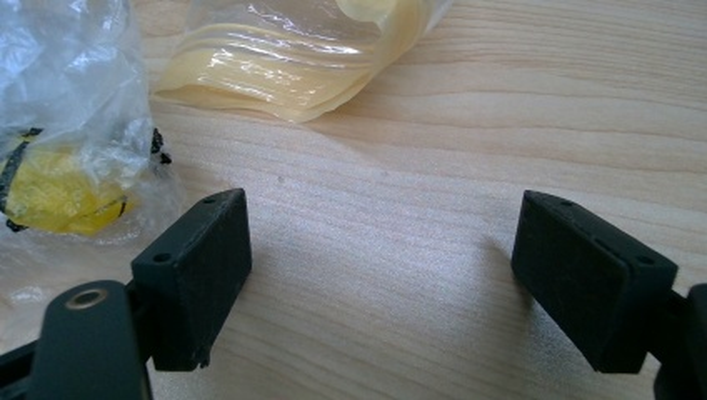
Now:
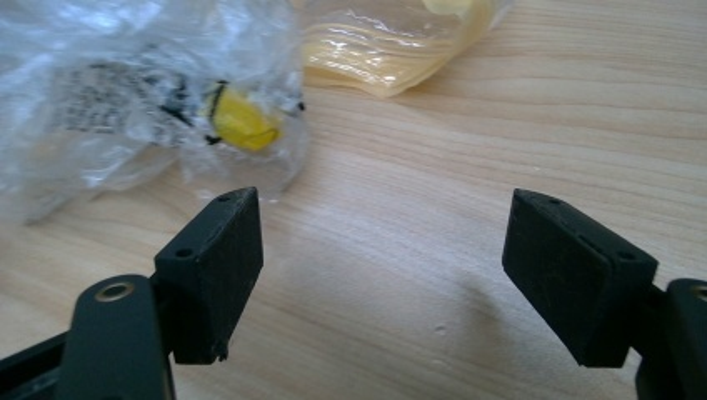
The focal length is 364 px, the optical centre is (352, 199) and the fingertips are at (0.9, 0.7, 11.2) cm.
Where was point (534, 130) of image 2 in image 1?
[482, 164]
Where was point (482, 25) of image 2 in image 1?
[416, 29]
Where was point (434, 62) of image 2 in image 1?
[360, 75]
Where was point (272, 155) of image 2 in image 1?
[131, 228]
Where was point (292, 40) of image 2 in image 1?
[126, 75]
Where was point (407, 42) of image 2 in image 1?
[325, 47]
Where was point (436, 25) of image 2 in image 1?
[360, 27]
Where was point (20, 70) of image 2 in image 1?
out of view
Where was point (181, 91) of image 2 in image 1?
out of view
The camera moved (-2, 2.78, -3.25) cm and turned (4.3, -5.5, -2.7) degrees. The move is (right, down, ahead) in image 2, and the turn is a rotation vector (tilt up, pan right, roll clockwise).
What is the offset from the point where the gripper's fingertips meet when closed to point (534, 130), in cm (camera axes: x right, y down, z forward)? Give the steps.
Same point in image 1: (482, 164)
Lens distortion: small
Without the rotation = (482, 164) rotated by (-4.3, 5.5, 2.7) degrees = (523, 198)
Shift in y = 198 - 130 = 68 px
Pixels from centre = 198 - 199 = -1 px
Depth = (focal length * move down - pixels from centre * move ahead) / shift = (364 * 2.78 - (-1) * (-3.25)) / 68 = (1011.92 - 3.25) / 68 = 1008.67 / 68 = 14.8 cm
Right of the camera = (x - centre x) * depth / focal length = (534 - 352) * 14.8 / 364 = 7.4 cm
Down from the camera = (y - centre y) * depth / focal length = (130 - 199) * 14.8 / 364 = -2.8 cm
Offset = (right, down, depth) - fingertips = (7.4, -2.8, 14.8) - (0.9, 0.7, 11.2) = (6.5, -3.5, 3.6) cm
Would the fingertips close on that exact spot? no
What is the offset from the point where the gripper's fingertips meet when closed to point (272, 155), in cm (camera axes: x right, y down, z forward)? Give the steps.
Same point in image 1: (131, 228)
Lens distortion: small
Without the rotation = (131, 228) rotated by (-4.3, 5.5, 2.7) degrees = (173, 244)
Shift in x = 173 - 272 = -99 px
Pixels from centre = 173 - 352 = -179 px
Depth = (focal length * move right - pixels from centre * move ahead) / shift = (364 * (-2) - (-179) * (-3.25)) / (-99) = (-728 - 581.75) / (-99) = -1309.75 / (-99) = 13.2 cm
Right of the camera = (x - centre x) * depth / focal length = (272 - 352) * 13.2 / 364 = -2.9 cm
Down from the camera = (y - centre y) * depth / focal length = (155 - 199) * 13.2 / 364 = -1.6 cm
Offset = (right, down, depth) - fingertips = (-2.9, -1.6, 13.2) - (0.9, 0.7, 11.2) = (-3.8, -2.3, 2.0) cm
Would the fingertips close on that exact spot? no
